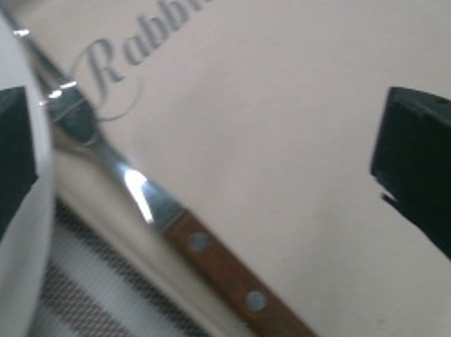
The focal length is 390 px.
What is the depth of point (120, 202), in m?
0.14
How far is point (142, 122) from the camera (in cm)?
15.6
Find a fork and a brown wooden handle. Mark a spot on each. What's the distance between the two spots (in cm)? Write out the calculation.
Fork: pixel (263, 310), depth: about 12.8 cm
Brown wooden handle: pixel (287, 336), depth: about 12.7 cm
Offset across the image: about 1.1 cm
Depth offset = 12.8 - 12.7 = 0.1 cm
Straight-line distance = sqrt(offset across the image^2 + depth offset^2) = sqrt(1.1^2 + 0.1^2) = 1.1 cm
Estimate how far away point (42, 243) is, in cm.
10.4
